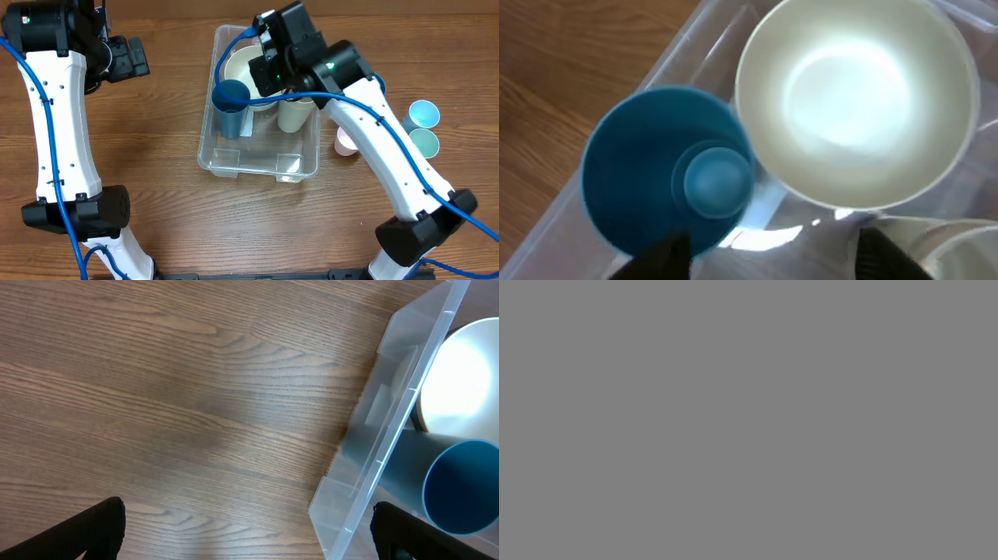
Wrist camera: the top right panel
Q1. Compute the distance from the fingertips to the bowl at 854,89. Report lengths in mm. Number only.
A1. 268

